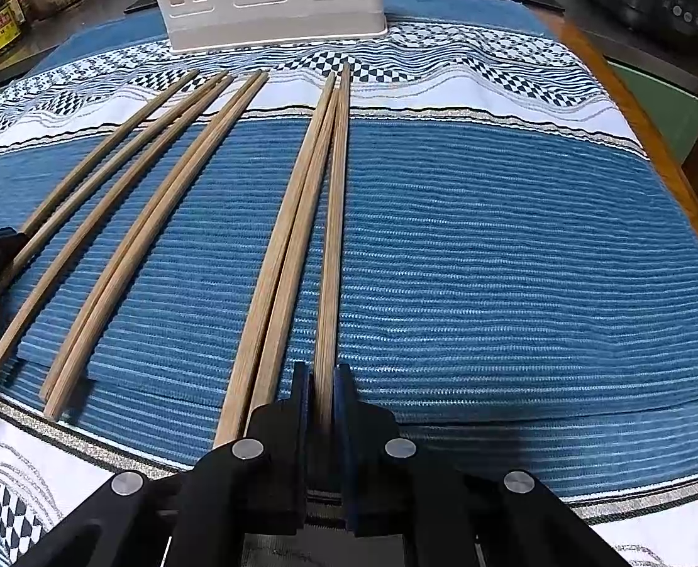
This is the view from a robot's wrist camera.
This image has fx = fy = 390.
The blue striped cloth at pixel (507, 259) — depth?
15.2 centimeters.

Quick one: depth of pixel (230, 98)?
22.2 centimeters.

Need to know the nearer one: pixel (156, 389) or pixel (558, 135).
Pixel (156, 389).

